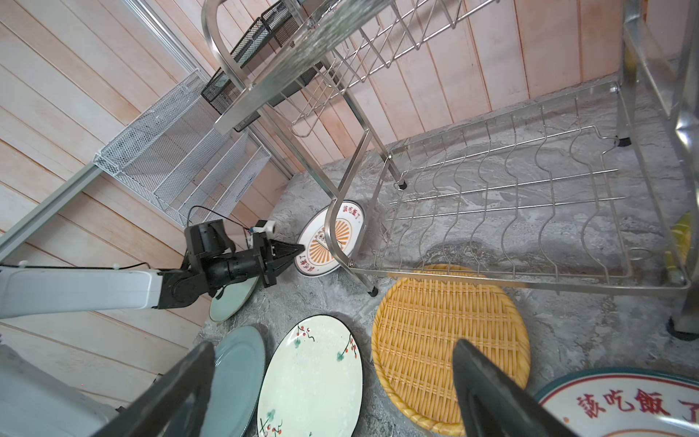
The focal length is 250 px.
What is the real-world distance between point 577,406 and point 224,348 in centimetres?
58.9

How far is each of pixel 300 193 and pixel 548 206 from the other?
65.2cm

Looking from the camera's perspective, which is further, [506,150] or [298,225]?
[298,225]

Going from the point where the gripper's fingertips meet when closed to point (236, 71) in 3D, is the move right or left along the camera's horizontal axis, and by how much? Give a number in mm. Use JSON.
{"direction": "left", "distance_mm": 102}

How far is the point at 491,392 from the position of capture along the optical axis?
0.071 m

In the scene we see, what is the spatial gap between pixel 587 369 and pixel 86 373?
930 millimetres

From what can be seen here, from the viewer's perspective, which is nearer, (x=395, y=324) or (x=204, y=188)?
(x=395, y=324)

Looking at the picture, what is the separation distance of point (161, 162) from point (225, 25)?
382 millimetres

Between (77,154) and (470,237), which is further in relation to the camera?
(77,154)

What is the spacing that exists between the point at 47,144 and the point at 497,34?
0.971 meters

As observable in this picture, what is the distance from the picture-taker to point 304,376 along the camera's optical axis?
1.264 ft

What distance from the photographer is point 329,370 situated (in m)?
0.365

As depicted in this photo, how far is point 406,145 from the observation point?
0.598m

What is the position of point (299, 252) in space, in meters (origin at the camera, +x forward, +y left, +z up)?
(0.522, 0.072, -0.075)

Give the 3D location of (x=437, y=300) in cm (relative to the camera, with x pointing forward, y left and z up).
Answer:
(32.7, -14.0, -10.8)

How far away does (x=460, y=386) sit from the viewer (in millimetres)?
88

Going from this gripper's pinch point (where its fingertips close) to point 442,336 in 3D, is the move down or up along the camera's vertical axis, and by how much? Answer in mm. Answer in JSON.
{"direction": "down", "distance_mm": 90}

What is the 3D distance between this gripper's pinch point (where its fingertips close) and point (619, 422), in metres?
0.265

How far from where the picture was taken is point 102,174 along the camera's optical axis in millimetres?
623

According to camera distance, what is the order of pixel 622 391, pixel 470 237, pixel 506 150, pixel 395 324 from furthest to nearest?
1. pixel 506 150
2. pixel 470 237
3. pixel 395 324
4. pixel 622 391

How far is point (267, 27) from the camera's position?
0.449m

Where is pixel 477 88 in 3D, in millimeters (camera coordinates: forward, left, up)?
(504, -301, 245)

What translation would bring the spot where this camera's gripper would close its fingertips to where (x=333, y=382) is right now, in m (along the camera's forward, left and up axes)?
(0.258, -0.002, -0.176)

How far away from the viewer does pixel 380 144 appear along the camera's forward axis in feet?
1.524

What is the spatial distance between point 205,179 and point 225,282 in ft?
1.136

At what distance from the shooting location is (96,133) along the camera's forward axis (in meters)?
0.623

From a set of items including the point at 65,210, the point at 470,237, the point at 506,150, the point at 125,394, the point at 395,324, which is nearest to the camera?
the point at 395,324
